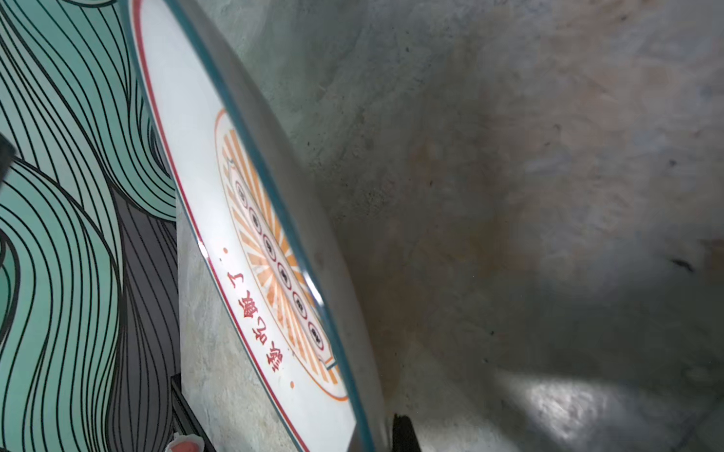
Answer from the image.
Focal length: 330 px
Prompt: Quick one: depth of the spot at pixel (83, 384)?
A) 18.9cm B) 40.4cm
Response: B) 40.4cm

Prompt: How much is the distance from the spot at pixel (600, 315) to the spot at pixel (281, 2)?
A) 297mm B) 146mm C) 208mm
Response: C) 208mm

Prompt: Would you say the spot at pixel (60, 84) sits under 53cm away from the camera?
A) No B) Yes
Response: B) Yes

